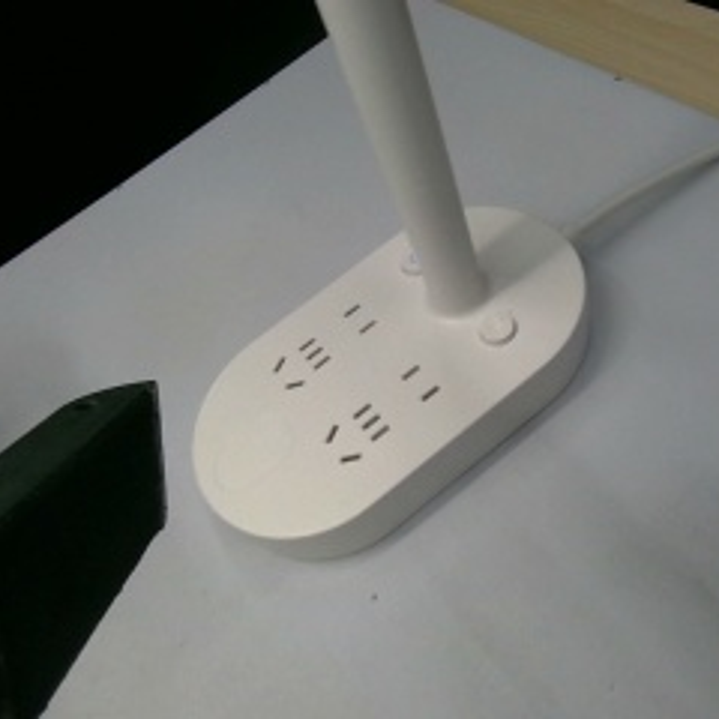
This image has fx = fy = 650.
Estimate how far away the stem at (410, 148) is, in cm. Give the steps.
True size ≈ 2.0 cm
Opposite edges: (381, 160), (442, 137)
Apparent size = sqrt((442 - 381)^2 + (160 - 137)^2) = 65 px
Distance = focal length * true size / apparent size = 650 * 2.0 / 65 = 20.0 cm
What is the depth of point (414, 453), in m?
0.24
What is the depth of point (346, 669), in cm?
23.2
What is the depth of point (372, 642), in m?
0.23
